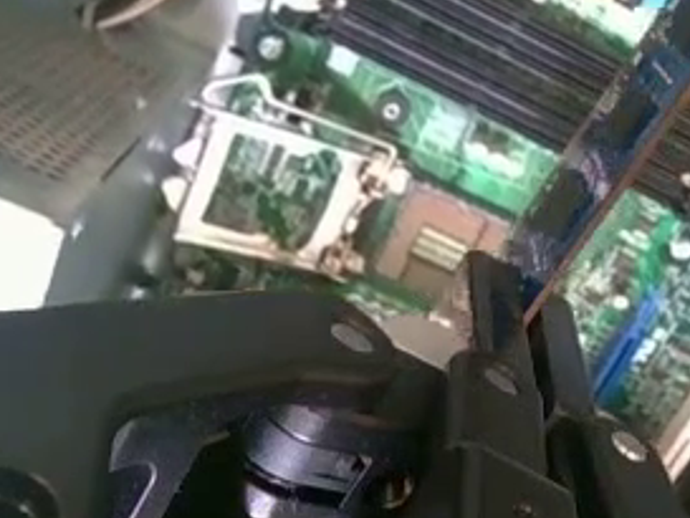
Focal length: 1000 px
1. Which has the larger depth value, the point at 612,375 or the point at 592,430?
the point at 612,375
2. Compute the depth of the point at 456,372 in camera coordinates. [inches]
4.8 inches
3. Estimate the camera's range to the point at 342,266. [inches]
14.2 inches
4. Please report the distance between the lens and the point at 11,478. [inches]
2.9 inches
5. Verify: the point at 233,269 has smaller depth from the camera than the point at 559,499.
no
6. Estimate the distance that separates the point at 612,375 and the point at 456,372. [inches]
10.1 inches
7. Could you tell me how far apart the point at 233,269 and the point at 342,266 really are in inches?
1.6 inches
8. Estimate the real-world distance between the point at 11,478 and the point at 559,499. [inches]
2.0 inches
